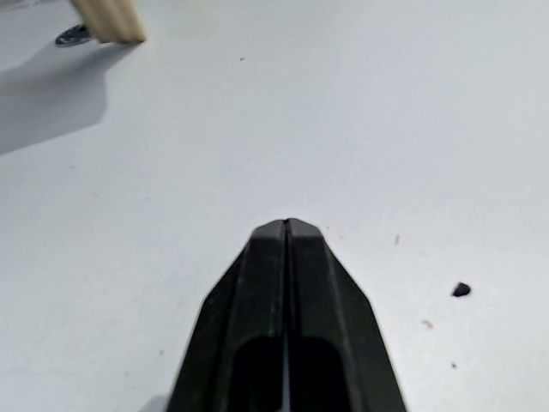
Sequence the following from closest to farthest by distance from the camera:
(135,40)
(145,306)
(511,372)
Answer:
(511,372)
(145,306)
(135,40)

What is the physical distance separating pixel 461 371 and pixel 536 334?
2.4 cm

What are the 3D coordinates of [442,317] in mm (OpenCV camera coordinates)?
(47, 28, 75)

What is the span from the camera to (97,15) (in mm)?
193

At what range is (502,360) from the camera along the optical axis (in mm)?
67

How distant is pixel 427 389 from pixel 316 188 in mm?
74

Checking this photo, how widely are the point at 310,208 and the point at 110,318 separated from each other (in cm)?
8.0

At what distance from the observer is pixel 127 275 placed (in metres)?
0.096

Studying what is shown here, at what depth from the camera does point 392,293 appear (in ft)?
0.261

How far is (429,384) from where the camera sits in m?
0.066

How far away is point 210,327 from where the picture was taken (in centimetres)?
6.0

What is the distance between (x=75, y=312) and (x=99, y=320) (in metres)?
0.011

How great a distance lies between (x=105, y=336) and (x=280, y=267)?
0.063 m

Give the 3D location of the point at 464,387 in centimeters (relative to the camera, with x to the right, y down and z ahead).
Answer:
(4.7, 4.2, 6.4)

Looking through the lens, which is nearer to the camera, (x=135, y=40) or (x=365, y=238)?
(x=365, y=238)

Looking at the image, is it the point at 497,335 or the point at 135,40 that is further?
the point at 135,40

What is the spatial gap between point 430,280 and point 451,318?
12 millimetres

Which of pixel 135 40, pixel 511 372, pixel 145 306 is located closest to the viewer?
pixel 511 372

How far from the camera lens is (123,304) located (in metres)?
0.090

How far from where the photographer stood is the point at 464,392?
0.064 metres

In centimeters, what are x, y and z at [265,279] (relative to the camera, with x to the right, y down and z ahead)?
(-0.3, 1.6, 6.7)

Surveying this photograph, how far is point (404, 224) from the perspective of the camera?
0.094 metres
